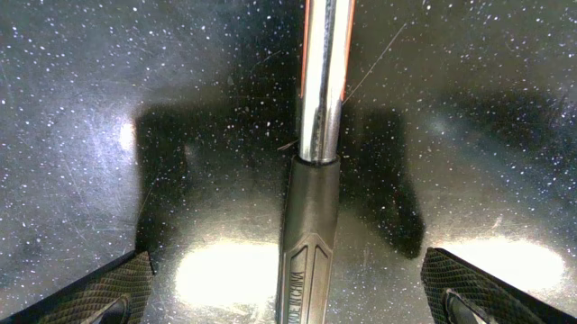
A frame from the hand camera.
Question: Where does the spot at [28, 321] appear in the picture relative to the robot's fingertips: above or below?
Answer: below

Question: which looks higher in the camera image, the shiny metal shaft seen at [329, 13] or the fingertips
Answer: the shiny metal shaft seen at [329, 13]

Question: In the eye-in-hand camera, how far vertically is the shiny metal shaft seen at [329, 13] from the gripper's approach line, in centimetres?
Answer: 7.3 cm up

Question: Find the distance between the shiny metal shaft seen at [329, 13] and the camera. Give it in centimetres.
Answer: 6.4 cm

